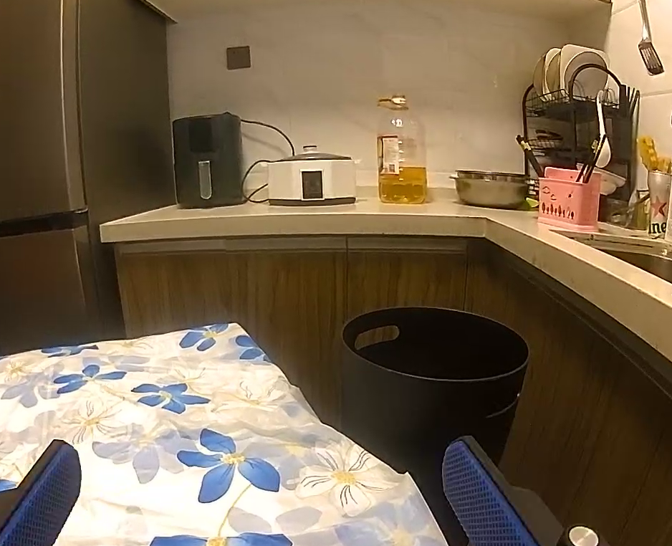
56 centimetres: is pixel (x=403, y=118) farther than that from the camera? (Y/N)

Y.

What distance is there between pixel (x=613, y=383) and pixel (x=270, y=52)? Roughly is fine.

148 centimetres.

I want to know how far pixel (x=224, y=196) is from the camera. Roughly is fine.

134 centimetres.

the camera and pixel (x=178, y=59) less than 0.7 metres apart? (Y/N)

N.

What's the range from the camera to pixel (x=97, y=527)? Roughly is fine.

27 centimetres.

